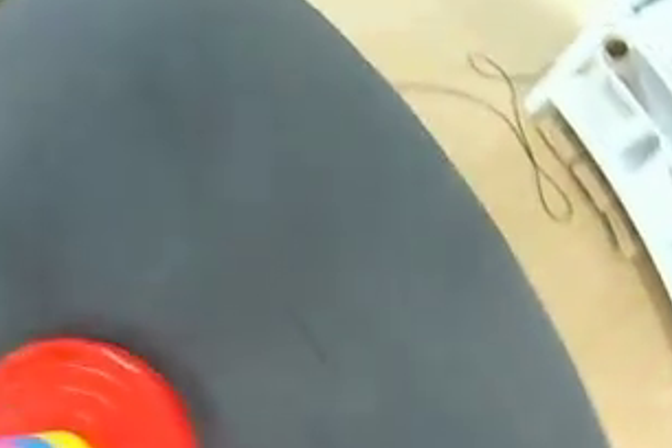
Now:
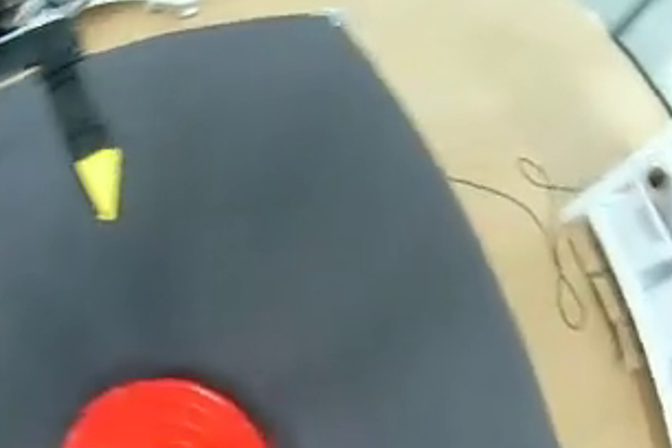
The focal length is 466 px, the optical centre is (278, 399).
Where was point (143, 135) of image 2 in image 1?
[11, 93]
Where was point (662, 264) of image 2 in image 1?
[641, 141]
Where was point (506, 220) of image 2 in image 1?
[466, 119]
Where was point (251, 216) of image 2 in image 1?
[130, 140]
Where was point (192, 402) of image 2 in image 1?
[85, 363]
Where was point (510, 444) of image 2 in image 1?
[497, 345]
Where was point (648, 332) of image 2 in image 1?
[641, 216]
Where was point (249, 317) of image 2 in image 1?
[140, 250]
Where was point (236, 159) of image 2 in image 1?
[108, 87]
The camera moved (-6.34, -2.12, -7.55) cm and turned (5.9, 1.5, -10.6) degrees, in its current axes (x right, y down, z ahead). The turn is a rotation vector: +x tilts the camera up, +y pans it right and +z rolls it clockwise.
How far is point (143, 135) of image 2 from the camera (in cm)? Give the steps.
Match in image 1: (11, 93)
Lens distortion: too large to triangulate
Estimated depth ≈ 40.6 cm
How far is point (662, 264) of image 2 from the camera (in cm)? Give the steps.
Match in image 1: (641, 141)
Lens distortion: too large to triangulate
Estimated depth ≈ 103.5 cm
